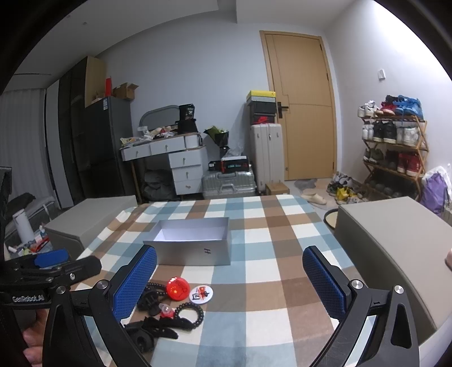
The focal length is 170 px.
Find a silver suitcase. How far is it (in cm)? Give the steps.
Position in the image: (219, 185)
Endpoints: (202, 186), (255, 182)
Apparent span = sqrt((255 - 202)^2 + (186 - 182)^2) = 53 px
Actual span ≈ 46.9 cm
Depth = focal length * actual span / apparent span = 170 * 46.9 / 53 = 150.4 cm
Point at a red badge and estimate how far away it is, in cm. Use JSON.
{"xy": [178, 287], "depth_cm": 26.0}
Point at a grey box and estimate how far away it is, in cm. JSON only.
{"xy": [195, 242], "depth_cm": 31.7}
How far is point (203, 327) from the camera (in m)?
0.201
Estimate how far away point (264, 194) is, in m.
1.755
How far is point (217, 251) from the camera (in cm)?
32.3
